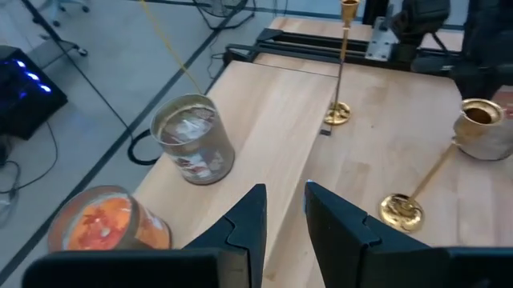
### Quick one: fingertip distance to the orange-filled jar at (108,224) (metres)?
Roughly 0.211 metres.

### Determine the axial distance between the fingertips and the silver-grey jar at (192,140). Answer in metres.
Close to 0.155 metres.

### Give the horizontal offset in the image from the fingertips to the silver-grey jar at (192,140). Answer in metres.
Close to 0.078 metres to the left.

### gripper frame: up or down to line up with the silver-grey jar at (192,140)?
Move the gripper down.

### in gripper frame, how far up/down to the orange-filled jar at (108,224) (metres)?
Move 0.098 metres down.

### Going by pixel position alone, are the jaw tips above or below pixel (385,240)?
The jaw tips appear above pixel (385,240) in the picture.

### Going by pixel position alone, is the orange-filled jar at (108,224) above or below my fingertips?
In the photo, the orange-filled jar at (108,224) is below the fingertips.

